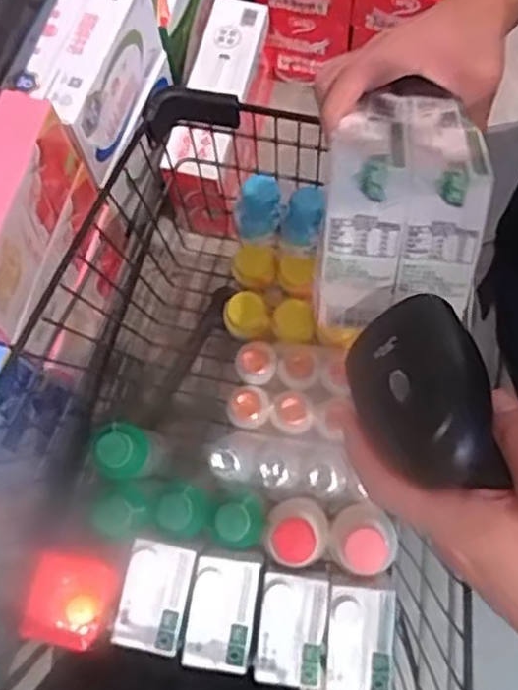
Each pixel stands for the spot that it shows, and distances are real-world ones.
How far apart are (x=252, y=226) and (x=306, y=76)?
79.3 centimetres

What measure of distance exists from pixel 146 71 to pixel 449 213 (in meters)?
0.904

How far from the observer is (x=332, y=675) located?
2.246 ft

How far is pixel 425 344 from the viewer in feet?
1.110

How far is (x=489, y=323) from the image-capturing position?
1.708ft

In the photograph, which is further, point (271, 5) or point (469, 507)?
point (271, 5)

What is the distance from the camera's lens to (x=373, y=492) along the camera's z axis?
34.7 centimetres

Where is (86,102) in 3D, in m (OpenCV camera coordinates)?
(-0.236, -0.330, 0.974)

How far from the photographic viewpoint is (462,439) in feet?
1.026

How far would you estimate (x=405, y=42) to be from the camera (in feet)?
1.351

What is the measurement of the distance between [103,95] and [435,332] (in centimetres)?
82.3

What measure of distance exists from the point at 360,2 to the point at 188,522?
968 millimetres

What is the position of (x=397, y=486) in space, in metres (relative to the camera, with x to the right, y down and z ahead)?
(0.063, 0.063, 0.333)

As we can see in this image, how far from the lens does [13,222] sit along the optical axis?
33.22 inches

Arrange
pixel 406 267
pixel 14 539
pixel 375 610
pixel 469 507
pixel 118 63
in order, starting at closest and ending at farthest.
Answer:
pixel 469 507, pixel 406 267, pixel 375 610, pixel 14 539, pixel 118 63

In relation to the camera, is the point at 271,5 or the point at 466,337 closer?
the point at 466,337

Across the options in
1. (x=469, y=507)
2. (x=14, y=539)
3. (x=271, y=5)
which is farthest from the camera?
(x=271, y=5)

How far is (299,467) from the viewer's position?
776 millimetres

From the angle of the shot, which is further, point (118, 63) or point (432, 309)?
point (118, 63)

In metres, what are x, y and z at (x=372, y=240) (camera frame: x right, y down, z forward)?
(0.061, -0.057, 0.387)

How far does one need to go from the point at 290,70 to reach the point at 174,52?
31.0cm

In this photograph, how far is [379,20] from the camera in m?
1.286

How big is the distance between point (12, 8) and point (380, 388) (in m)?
0.700
